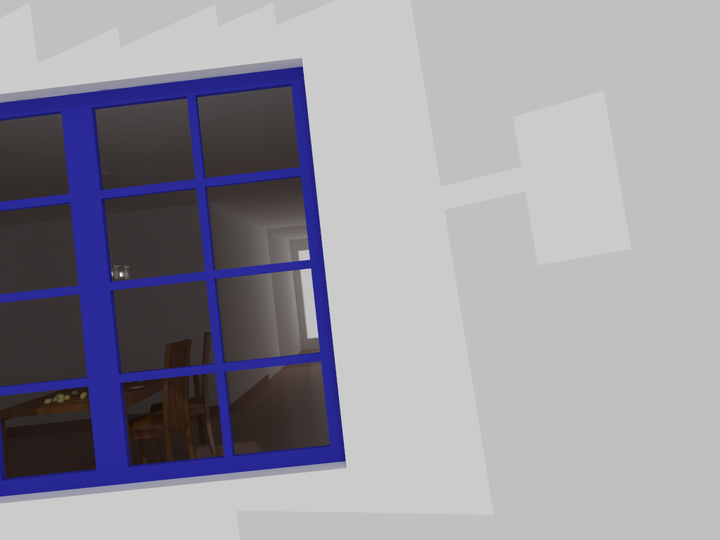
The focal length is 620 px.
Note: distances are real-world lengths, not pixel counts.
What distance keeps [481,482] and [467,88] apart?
1.35 m

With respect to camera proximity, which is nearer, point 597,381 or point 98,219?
point 597,381

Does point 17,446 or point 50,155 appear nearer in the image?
point 50,155

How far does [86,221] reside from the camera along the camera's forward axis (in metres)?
2.27

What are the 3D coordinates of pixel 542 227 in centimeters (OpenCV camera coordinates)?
(63, -15, 214)

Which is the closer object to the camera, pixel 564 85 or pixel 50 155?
pixel 564 85

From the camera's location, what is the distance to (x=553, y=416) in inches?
83.7

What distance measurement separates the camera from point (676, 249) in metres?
2.13

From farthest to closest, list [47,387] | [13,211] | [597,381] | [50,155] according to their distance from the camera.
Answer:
1. [13,211]
2. [50,155]
3. [47,387]
4. [597,381]

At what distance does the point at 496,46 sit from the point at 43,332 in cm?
696

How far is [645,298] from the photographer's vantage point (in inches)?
83.7

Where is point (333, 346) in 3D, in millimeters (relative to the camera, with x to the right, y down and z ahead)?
(-91, 266, 2154)

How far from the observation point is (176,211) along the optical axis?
7.44 m

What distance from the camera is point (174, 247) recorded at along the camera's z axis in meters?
7.43

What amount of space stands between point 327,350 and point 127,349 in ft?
19.2

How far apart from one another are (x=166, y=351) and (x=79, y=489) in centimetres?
228

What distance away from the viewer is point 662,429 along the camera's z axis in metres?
2.11

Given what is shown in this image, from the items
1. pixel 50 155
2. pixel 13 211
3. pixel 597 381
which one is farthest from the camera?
pixel 13 211

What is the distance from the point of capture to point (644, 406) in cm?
212

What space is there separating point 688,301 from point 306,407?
18.1ft

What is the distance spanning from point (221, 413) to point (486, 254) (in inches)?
43.2

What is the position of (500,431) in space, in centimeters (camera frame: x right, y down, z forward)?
(48, 55, 213)

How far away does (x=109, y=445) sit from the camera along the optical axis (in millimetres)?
2253
